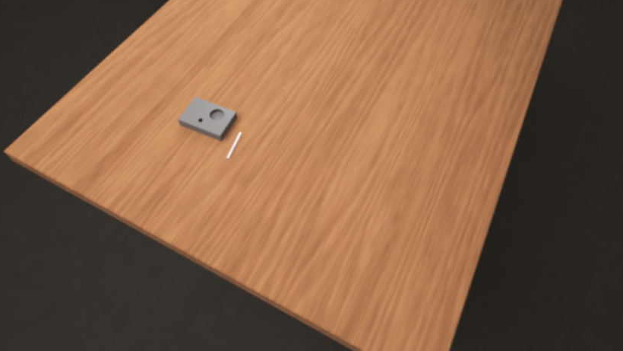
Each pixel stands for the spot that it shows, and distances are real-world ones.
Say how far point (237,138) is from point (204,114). 64 mm
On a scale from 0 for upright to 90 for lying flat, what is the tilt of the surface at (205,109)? 90°
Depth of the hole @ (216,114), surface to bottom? 7 mm
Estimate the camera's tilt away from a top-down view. 31°
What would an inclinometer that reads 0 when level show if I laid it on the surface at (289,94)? 0°
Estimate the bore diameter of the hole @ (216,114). 22 mm
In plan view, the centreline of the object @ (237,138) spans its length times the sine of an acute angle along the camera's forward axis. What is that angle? 72°
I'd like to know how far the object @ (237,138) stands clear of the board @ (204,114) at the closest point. 17 mm
